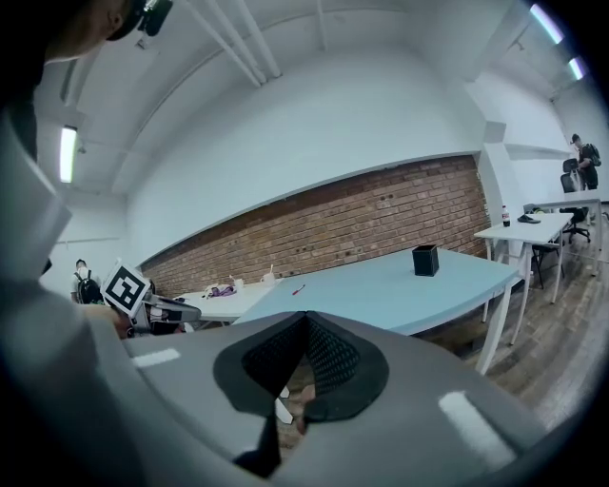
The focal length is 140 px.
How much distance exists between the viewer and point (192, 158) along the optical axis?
127.0cm

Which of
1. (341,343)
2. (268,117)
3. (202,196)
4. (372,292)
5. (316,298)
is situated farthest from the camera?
(202,196)

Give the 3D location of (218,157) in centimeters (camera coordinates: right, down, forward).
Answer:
(-87.2, -84.5, 118.4)

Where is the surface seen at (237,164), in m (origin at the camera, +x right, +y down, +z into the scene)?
(-0.620, -0.707, 1.139)

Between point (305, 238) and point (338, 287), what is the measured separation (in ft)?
1.854

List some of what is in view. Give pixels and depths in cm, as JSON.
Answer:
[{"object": "marker", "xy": [298, 290], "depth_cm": 83.4}]

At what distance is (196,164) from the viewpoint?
4.132 feet

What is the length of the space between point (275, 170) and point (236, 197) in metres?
0.420

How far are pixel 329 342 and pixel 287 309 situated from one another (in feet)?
1.973

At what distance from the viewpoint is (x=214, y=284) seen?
1.241m

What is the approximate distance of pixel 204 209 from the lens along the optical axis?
127.1cm

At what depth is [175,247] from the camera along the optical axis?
1.627 meters

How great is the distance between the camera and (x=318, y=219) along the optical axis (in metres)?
1.148

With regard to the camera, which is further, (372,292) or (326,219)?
(326,219)

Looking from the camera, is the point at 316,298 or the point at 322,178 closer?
the point at 316,298

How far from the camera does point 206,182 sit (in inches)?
48.71

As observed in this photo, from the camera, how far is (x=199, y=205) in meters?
1.286

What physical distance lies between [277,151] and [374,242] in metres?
1.061
